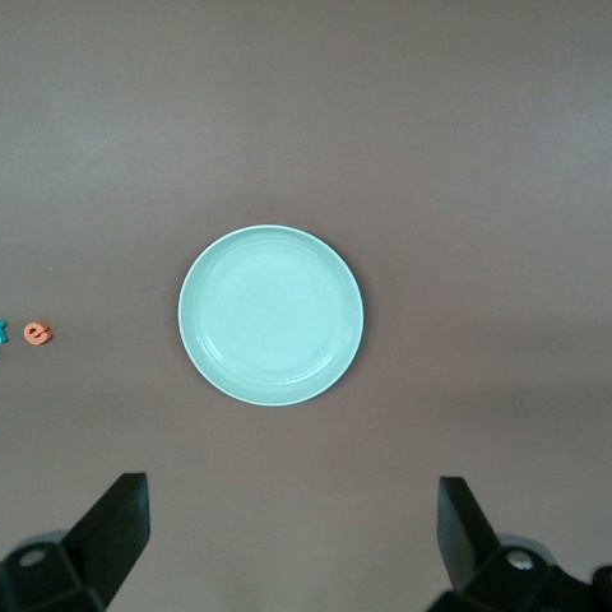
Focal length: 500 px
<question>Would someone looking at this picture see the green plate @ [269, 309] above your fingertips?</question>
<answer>yes</answer>
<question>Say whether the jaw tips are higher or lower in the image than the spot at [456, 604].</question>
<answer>higher</answer>
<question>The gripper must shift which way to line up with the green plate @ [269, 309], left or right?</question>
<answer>left</answer>
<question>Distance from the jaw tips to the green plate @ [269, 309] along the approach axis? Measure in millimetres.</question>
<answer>388</answer>
